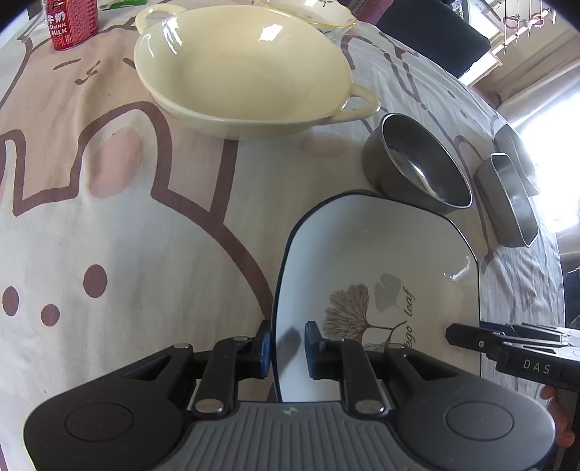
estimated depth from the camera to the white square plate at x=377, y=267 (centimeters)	20
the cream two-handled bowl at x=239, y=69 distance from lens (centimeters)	21
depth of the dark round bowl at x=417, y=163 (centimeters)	24
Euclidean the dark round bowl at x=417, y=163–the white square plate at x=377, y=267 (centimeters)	13
